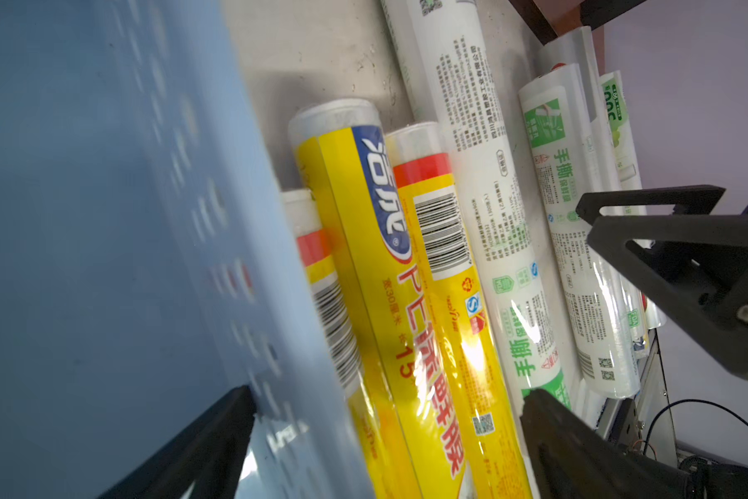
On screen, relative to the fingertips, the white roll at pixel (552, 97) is higher.
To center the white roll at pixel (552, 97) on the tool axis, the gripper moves 14.1cm to the right and 8.6cm up.
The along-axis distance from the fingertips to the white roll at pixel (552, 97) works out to 21.3cm.
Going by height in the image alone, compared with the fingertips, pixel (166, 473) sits lower.
